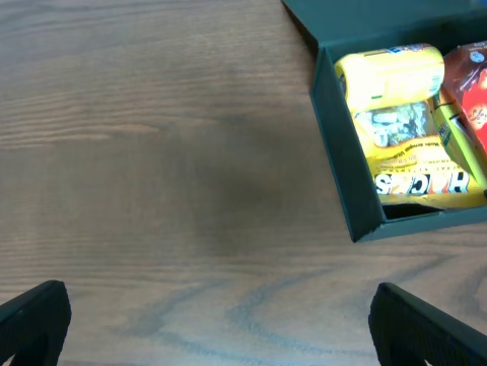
Give the along-axis distance from the fingertip plane to the yellow packet located at [418, 176]. -> About 0.205 m.
Give the lateral move that would center the gripper on the yellow packet located at [418, 176]. -> Right 0.187 m.
